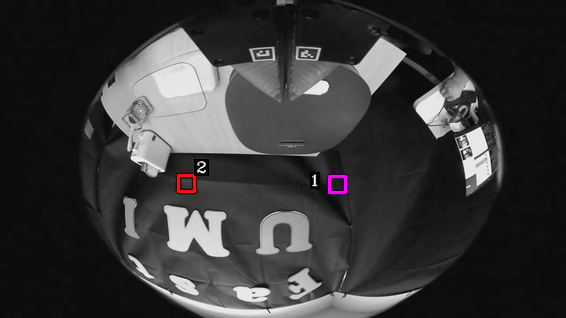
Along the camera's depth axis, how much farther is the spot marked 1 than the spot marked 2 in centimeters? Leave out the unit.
24.8
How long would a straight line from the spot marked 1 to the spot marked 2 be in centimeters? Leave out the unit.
87.1
